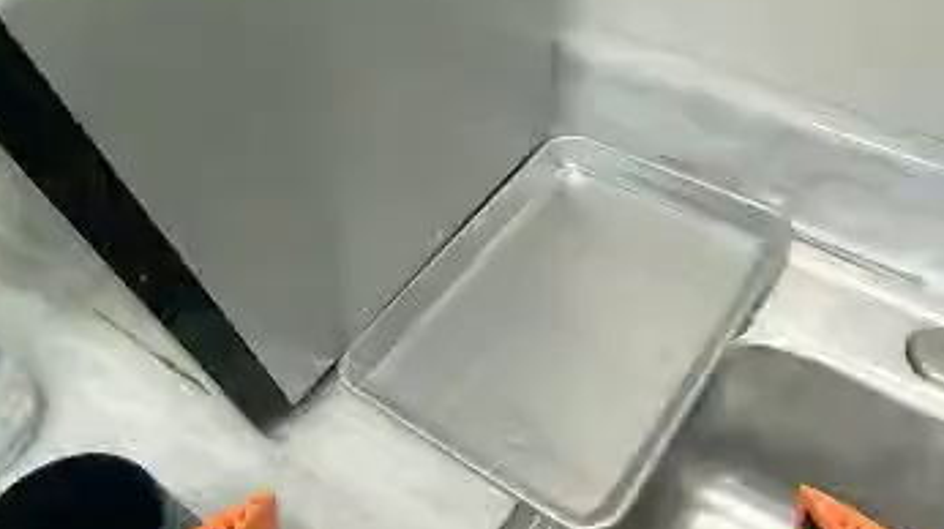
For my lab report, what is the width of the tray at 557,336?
That'd be about 23.5 cm.
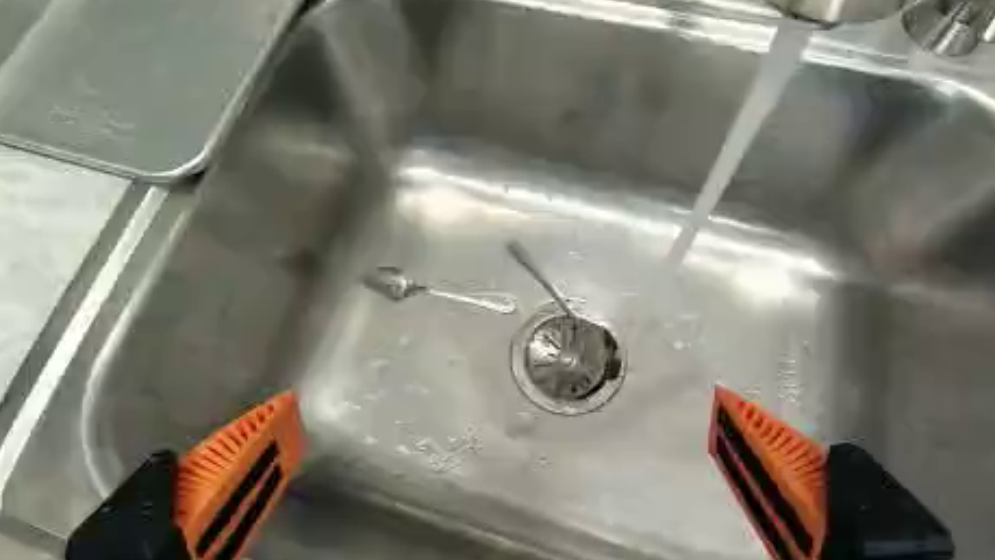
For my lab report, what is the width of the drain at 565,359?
That'd be about 11.0 cm.
